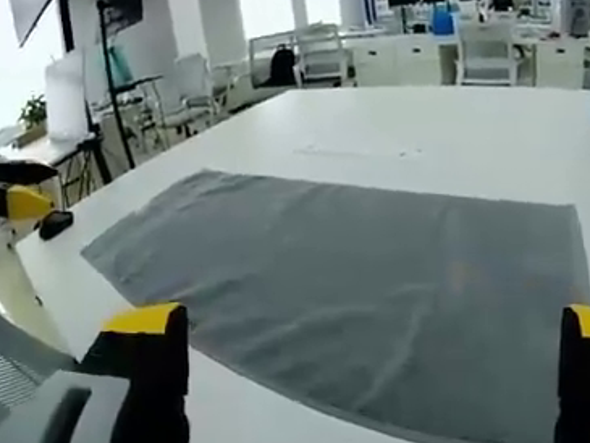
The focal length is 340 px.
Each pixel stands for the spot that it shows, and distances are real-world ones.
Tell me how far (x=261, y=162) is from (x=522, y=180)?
19.88 inches

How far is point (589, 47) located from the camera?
1587mm

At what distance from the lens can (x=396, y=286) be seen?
33.8 centimetres

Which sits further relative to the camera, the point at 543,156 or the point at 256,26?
the point at 256,26

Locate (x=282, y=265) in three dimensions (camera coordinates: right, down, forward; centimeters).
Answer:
(-1.6, 5.4, 41.2)

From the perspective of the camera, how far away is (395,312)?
1.018 ft

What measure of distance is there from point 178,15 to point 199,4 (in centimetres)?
44.8

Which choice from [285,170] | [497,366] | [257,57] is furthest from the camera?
[257,57]

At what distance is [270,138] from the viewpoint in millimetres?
849

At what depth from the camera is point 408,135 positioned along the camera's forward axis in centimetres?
68.4

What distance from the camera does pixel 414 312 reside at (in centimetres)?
30.4

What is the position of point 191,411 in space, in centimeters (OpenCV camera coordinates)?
(-9.9, 17.2, 26.3)

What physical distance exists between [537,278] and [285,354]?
25.9 centimetres

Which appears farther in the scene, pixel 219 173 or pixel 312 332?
pixel 219 173

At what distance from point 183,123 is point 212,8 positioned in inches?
85.38

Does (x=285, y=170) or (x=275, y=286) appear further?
(x=285, y=170)

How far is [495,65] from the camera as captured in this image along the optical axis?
2.112 m

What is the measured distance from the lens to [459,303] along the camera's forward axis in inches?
11.64

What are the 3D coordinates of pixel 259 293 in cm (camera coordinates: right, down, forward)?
(-4.1, 8.1, 37.8)

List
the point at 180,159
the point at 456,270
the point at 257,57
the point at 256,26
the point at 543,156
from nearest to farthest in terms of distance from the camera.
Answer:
the point at 456,270, the point at 543,156, the point at 180,159, the point at 257,57, the point at 256,26

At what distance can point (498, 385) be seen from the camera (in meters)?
0.212

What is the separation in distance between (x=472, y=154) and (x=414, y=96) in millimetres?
486

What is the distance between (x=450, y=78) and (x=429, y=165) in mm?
2525
